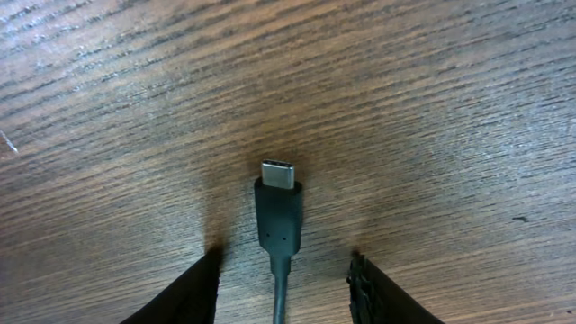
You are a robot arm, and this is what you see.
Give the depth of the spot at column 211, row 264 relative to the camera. approx. 8.6cm
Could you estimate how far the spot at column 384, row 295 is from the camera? approx. 6.6cm
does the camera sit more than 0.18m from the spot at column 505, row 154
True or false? false
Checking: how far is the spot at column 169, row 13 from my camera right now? approx. 6.0cm
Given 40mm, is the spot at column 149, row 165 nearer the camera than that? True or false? false
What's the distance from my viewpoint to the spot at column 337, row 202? approx. 8.3cm
